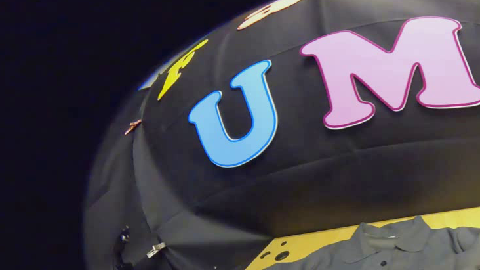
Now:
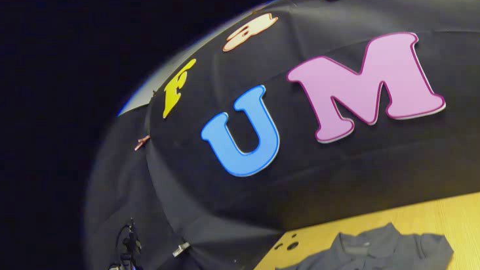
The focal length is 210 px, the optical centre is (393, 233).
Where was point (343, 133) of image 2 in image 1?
[360, 118]
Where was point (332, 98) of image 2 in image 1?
[352, 76]
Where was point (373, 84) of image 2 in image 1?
[405, 65]
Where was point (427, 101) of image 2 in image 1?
[467, 92]
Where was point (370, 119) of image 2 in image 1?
[396, 104]
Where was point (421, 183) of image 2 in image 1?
[444, 189]
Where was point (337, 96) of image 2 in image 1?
[358, 74]
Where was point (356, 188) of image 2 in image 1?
[365, 190]
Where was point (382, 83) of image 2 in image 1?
[416, 65]
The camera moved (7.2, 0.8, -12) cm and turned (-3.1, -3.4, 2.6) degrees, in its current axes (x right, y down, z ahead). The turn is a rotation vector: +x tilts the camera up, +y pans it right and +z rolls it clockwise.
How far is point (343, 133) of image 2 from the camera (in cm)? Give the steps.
Same point in image 1: (360, 118)
Lens distortion: too large to triangulate
Depth by eye ≈ 50.6 cm
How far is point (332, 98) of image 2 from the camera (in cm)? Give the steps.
Same point in image 1: (352, 76)
Lens distortion: too large to triangulate
Depth by eye ≈ 42.3 cm
